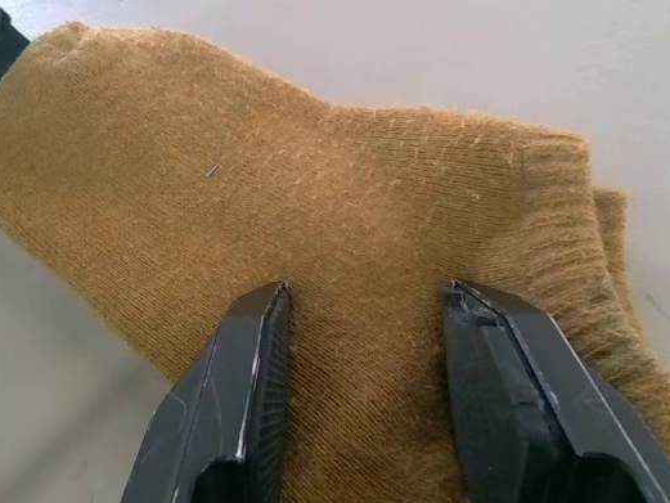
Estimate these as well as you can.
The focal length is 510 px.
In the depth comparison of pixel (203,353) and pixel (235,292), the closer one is pixel (203,353).
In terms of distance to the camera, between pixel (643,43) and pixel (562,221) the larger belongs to pixel (643,43).
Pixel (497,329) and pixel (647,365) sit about 2.4 cm from each other.
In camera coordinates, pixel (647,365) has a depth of 7.8 cm.
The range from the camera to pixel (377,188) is 10.8 cm.
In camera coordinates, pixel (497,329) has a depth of 7.6 cm.
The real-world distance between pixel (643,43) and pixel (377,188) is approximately 10.4 cm.
